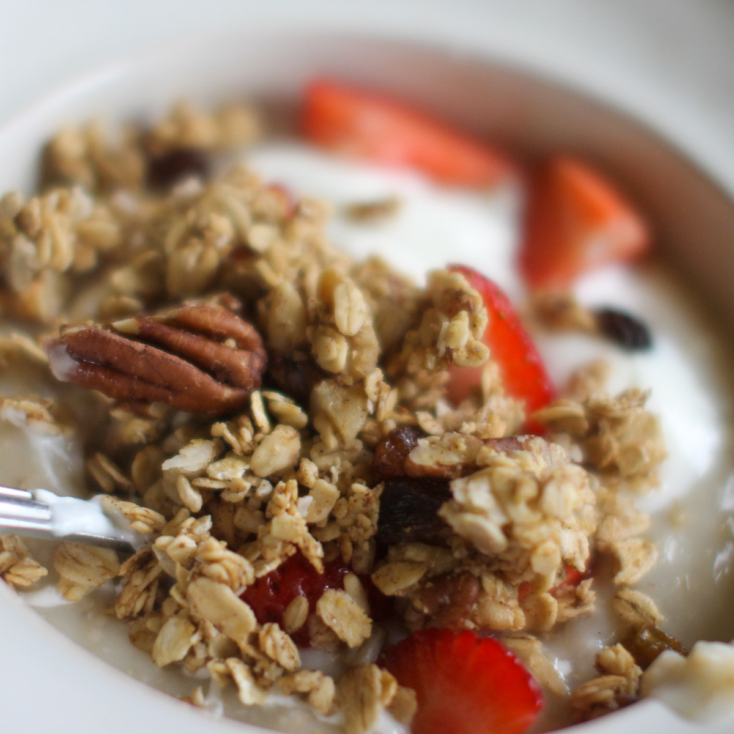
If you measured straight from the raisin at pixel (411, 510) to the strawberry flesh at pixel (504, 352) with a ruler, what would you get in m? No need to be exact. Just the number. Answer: 0.03
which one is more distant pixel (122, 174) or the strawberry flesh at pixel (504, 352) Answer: pixel (122, 174)
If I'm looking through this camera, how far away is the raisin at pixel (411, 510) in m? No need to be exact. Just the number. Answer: 0.12
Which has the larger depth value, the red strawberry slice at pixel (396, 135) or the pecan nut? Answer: red strawberry slice
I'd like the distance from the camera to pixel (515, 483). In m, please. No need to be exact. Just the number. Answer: 0.11
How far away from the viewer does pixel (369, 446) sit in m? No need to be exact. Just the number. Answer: 0.13
